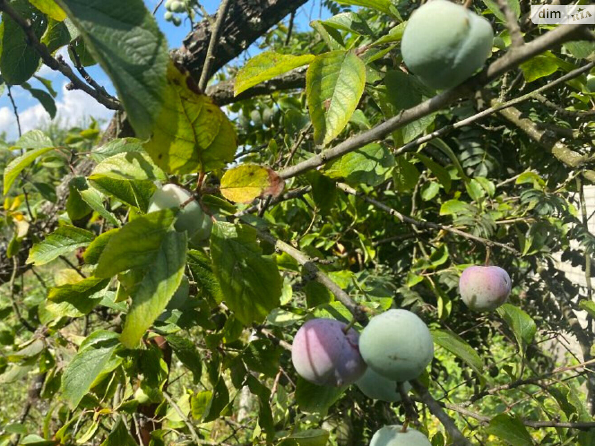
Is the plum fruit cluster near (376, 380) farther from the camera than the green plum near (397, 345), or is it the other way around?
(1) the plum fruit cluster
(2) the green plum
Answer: (1) the plum fruit cluster
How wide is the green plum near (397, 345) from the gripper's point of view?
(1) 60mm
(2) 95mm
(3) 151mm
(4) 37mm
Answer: (4) 37mm
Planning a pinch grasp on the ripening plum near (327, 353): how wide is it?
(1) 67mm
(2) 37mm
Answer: (2) 37mm
